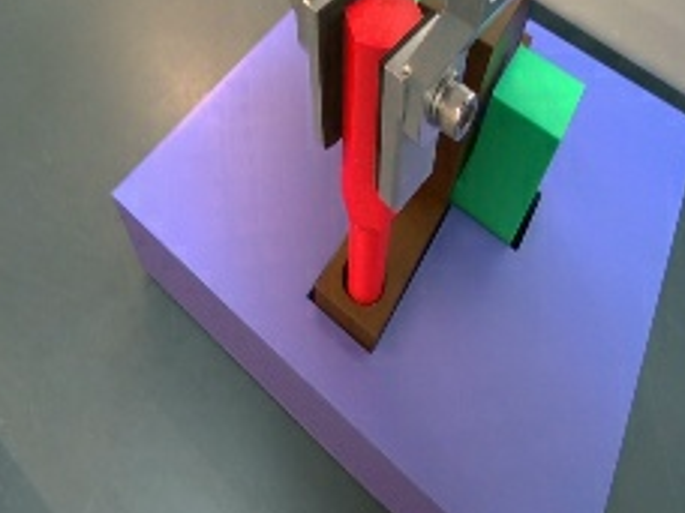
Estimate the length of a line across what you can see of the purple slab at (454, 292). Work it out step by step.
True size ≈ 24.0 cm
Opposite edges: (317, 435), (646, 94)
Size in the image = sqrt((646 - 317)^2 + (435 - 94)^2) = 474 px
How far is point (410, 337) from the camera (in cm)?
19.9
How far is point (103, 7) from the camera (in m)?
0.350
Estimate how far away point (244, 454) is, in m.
0.226
